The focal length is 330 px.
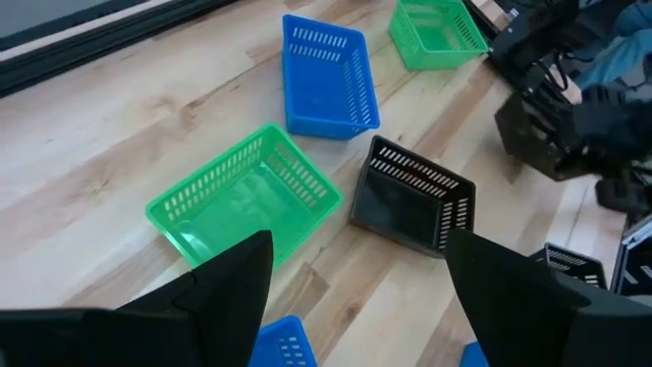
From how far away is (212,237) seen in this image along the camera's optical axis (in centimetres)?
33.8

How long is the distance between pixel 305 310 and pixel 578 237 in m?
0.512

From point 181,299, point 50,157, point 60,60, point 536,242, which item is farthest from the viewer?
point 536,242

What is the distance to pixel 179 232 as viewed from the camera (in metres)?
0.328

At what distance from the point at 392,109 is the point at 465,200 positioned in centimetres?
17.6

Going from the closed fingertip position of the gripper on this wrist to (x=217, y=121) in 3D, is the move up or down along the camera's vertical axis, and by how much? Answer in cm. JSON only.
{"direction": "up", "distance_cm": 9.6}

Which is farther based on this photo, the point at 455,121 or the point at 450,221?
the point at 455,121

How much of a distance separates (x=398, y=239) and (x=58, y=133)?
37.8cm

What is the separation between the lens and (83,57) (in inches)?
13.79

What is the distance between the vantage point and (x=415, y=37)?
1.686 ft

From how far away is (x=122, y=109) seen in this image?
35.1 cm

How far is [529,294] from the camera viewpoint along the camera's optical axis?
67mm

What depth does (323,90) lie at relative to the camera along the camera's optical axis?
0.467 m

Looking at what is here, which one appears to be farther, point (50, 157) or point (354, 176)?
point (354, 176)

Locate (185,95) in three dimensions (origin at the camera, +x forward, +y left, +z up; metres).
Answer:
(0.385, 0.167, 0.107)

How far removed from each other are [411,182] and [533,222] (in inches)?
9.71

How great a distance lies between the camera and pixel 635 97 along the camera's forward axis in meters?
0.434

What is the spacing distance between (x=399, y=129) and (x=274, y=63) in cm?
20.5

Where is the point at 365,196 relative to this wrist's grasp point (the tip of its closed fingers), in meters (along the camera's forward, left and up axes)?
(0.319, -0.037, 0.007)

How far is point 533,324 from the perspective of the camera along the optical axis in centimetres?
6.7

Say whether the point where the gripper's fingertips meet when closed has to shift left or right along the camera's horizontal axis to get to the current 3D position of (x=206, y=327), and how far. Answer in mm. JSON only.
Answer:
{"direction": "left", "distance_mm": 33}

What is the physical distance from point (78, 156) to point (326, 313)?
296 mm

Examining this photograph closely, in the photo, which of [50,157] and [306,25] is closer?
[50,157]

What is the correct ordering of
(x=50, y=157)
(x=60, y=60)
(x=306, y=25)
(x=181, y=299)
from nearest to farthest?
(x=181, y=299) < (x=50, y=157) < (x=60, y=60) < (x=306, y=25)

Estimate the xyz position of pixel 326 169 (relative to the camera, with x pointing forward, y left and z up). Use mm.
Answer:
(422, 3, 22)

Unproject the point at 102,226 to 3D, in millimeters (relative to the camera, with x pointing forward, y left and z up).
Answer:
(305, 212, -37)

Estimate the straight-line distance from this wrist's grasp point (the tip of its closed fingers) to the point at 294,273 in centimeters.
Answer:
26.4
